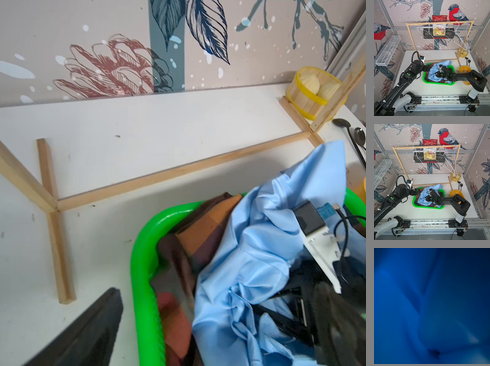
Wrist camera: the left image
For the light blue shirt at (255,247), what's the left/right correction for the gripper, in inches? To line the gripper up with the light blue shirt at (255,247), it needs to move 2 inches right.
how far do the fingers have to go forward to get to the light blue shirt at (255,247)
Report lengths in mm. The axial distance from the jaws to the light blue shirt at (255,247) is 114 millimeters.
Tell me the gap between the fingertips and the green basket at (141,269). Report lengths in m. Straight-line range from the fingertips to the green basket at (141,269): 0.19 meters.
